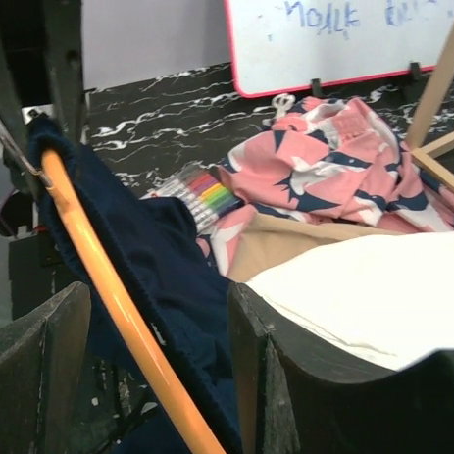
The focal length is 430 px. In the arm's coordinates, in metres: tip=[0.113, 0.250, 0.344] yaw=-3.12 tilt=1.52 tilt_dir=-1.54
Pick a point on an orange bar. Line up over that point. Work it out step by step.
Orange bar: at (168, 387)
Where the gripper would land: (176, 357)
Gap right in the image ≈ -0.001 m
Gap up in the image ≈ -0.021 m
Image right, in the arm's axes = (cos(yaw), sin(yaw)) = (cos(-3.12), sin(-3.12)) = (-1.000, -0.022)
Image up, in the arm's axes = (-sin(yaw), cos(yaw)) = (0.022, -1.000)
Move = gap right × image right + gap up × image up = -0.001 × (-1.000, -0.022) + (-0.021) × (0.022, -1.000) = (0.001, 0.021) m
Target = tip + move = (0.113, 0.250) + (0.001, 0.021) = (0.114, 0.271) m
Distance to move = √(0.001² + 0.021²) = 0.021 m
Lined up to begin with (within 0.02 m)? 0.021 ≥ 0.02, so no
